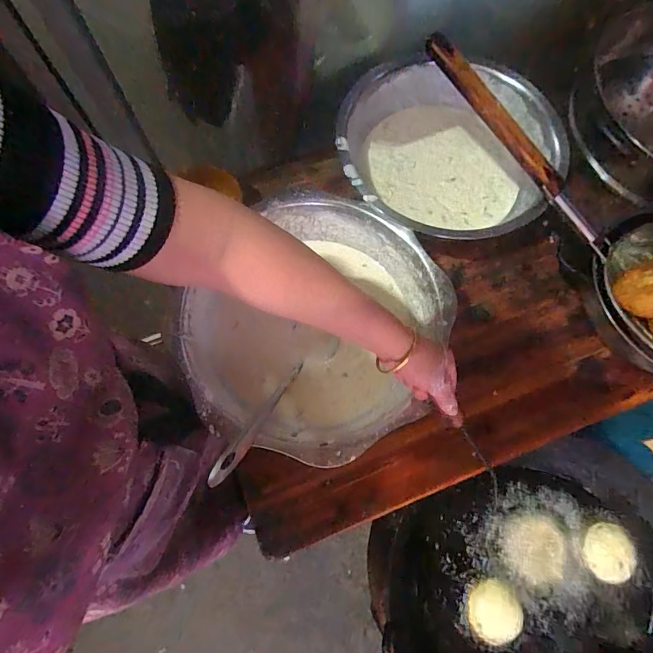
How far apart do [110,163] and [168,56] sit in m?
0.461

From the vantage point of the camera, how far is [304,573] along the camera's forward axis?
3.899 ft

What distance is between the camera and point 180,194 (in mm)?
302

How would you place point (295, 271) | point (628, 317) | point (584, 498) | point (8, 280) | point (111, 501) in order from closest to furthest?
point (8, 280), point (111, 501), point (295, 271), point (628, 317), point (584, 498)

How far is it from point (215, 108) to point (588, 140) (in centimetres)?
61.6

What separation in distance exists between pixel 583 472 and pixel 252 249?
0.663 meters

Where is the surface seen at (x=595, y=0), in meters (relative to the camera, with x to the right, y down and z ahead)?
(0.523, -0.634, 0.799)

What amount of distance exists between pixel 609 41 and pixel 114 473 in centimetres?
109.2

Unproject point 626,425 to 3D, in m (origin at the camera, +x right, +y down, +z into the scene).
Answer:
(0.678, 0.223, 0.930)

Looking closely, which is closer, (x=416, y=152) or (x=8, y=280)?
(x=8, y=280)

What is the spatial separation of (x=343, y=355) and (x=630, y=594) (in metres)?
0.560

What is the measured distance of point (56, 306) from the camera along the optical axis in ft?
0.827

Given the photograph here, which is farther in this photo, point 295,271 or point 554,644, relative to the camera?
point 554,644

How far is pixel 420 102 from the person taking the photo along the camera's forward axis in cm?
69.6

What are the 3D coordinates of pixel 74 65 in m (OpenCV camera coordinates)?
(-0.275, -0.285, 0.449)

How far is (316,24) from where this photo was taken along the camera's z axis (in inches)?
30.98

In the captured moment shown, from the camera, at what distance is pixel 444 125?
70.9cm

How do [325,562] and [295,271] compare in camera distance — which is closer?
[295,271]

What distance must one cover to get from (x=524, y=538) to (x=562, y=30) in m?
1.011

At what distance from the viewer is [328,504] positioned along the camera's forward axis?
21.21 inches

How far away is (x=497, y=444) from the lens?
22.13 inches

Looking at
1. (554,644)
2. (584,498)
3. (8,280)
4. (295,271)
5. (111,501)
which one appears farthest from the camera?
(584,498)

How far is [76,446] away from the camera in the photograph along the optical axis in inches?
10.38
